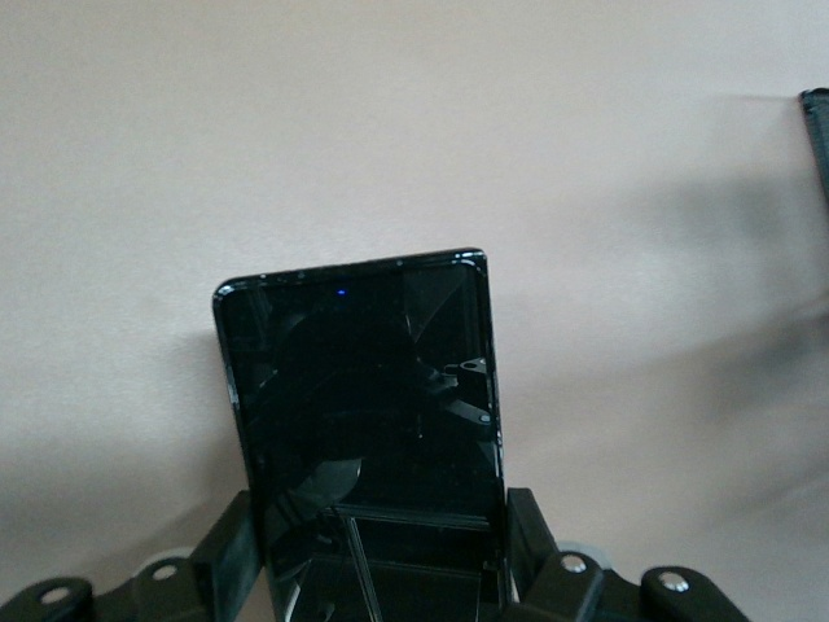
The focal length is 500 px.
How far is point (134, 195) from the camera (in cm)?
17.2
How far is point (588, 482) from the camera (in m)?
0.23
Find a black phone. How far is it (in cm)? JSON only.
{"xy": [360, 363], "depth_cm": 12.9}
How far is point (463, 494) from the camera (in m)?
0.14
